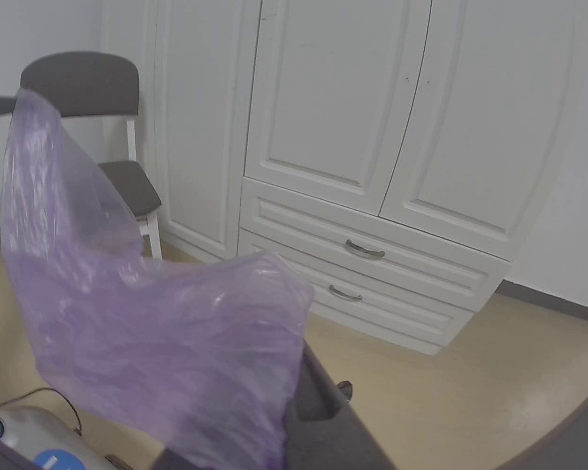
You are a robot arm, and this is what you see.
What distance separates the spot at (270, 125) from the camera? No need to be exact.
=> Around 599 millimetres.
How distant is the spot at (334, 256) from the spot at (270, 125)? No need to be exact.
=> 412 millimetres or so.
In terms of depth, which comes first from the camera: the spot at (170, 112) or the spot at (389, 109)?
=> That's the spot at (389, 109).
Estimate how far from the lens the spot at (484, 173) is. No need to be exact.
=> The camera is 474 millimetres from the spot at (484, 173).
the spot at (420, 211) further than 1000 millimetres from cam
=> nope
